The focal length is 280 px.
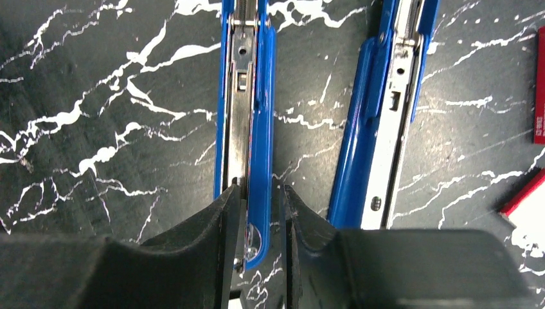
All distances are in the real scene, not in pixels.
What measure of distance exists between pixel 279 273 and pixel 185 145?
4.15 inches

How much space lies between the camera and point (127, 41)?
174 millimetres

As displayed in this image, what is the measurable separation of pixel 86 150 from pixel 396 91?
195 millimetres

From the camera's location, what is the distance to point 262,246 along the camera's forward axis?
0.184 metres

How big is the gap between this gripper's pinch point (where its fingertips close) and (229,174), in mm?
18

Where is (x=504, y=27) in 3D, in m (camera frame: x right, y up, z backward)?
(0.136, 0.077, -0.163)

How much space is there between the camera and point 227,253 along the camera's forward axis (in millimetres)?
122

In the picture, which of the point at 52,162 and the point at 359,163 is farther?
the point at 52,162

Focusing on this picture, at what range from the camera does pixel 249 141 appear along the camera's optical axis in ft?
0.501

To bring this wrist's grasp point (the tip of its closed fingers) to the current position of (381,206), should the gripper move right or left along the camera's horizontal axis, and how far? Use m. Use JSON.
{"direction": "right", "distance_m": 0.066}

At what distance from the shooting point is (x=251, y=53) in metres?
0.146

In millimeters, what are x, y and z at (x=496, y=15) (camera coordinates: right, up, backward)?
(132, 84, -162)

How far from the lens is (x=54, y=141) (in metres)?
0.184

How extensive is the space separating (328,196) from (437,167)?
7.0cm

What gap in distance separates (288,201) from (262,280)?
9.9cm

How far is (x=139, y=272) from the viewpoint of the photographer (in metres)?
0.048

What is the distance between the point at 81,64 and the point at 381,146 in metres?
0.190

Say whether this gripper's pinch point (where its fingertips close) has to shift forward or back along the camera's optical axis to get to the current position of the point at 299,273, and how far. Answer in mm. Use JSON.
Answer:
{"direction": "back", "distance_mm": 76}

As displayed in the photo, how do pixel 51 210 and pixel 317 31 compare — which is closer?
pixel 317 31

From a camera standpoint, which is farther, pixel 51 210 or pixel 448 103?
pixel 51 210

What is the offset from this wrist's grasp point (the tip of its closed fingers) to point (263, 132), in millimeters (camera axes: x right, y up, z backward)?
(2, 33, -18)

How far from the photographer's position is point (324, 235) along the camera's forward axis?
79 mm

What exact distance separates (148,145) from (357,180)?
13.3 centimetres

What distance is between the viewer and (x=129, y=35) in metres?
0.174

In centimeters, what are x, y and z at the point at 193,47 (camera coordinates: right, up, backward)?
(-4.9, 6.8, -17.2)
